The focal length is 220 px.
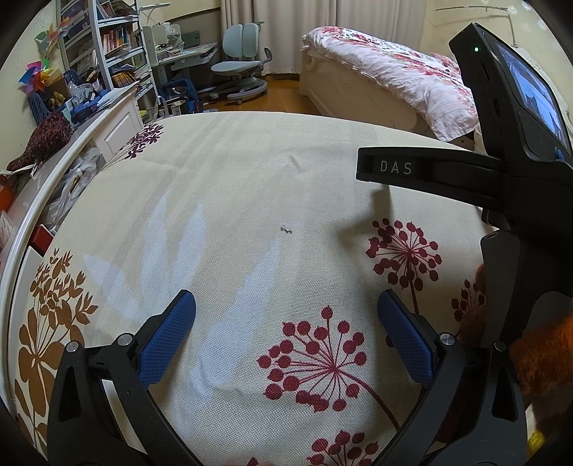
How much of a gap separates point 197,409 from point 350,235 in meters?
0.131

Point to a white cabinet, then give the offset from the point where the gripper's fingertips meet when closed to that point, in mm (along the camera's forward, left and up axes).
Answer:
(118, 125), offset (518, 709, 480)

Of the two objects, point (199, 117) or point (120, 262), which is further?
point (199, 117)

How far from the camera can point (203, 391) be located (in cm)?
8.0

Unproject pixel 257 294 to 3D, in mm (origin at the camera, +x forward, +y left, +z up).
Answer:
(112, 16, -33)

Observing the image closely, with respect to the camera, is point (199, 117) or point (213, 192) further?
point (199, 117)

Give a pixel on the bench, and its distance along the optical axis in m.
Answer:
(222,186), 0.161 m

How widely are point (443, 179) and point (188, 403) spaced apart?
152mm

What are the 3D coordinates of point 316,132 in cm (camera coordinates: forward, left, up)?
(20.9, -2.9, 10.1)

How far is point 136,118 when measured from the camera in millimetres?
781

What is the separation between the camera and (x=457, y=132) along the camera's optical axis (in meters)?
0.385

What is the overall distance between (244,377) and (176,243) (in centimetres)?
9.2

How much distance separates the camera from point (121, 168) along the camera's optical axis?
0.189 m

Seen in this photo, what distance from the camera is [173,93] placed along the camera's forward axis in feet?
4.273

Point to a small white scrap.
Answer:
[285,228]

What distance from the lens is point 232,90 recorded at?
180.9cm

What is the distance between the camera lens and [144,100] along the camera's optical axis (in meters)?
1.213

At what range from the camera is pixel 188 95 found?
52.55 inches

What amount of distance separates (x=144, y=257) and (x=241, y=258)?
68 mm
